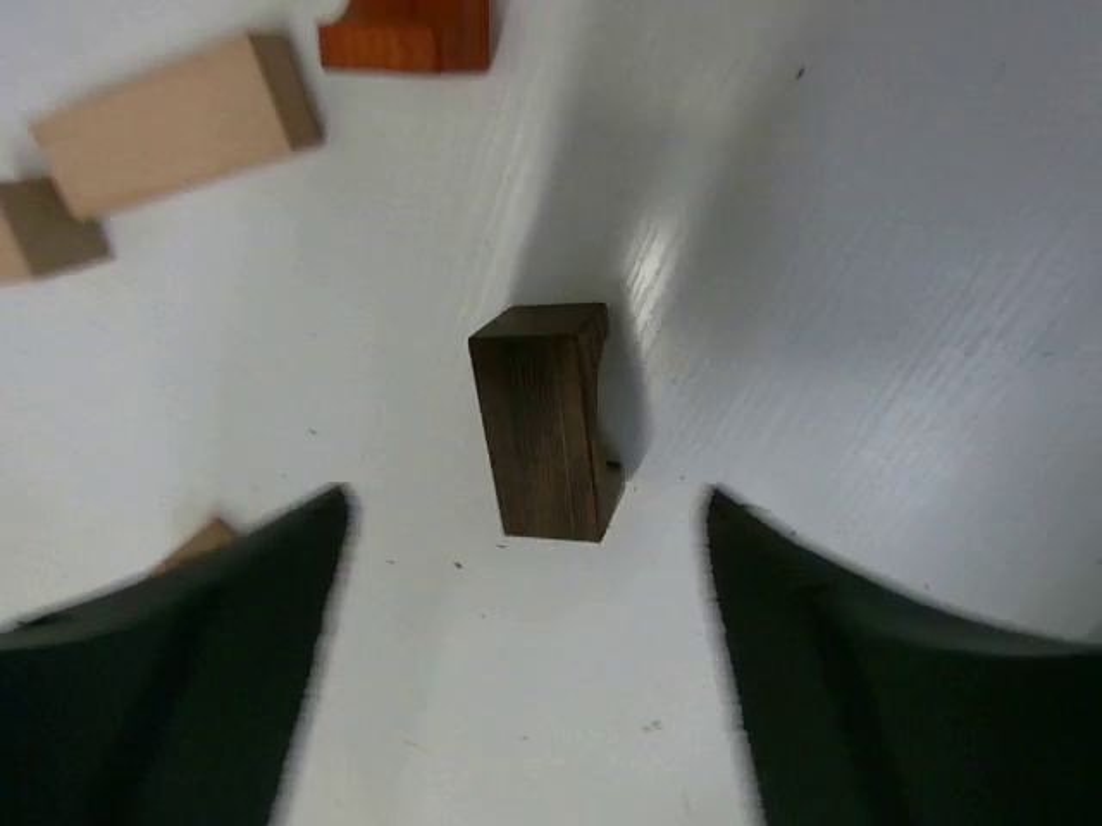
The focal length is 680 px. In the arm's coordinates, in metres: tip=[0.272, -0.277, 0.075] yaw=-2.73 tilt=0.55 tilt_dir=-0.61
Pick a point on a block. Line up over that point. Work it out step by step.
Block: at (228, 110)
Going straight down, the gripper lands at: (559, 444)
Offset right in the picture ~ -0.100 m
Offset up in the picture ~ 0.079 m
Picture right, in the arm's axes = (cos(yaw), sin(yaw)) = (cos(-2.73), sin(-2.73)) = (-0.916, -0.400)
Picture up, in the arm's axes = (-sin(yaw), cos(yaw)) = (0.400, -0.916)
Move = offset right * picture right + offset up * picture up = -0.100 * (-0.916, -0.400) + 0.079 * (0.400, -0.916) = (0.123, -0.032) m
Target = tip + move = (0.272, -0.277) + (0.123, -0.032) = (0.395, -0.309) m
Distance to move = sqrt(0.123**2 + (-0.032)**2) = 0.127 m
Already lined up (within 0.02 m)? 0.127 >= 0.02, so no
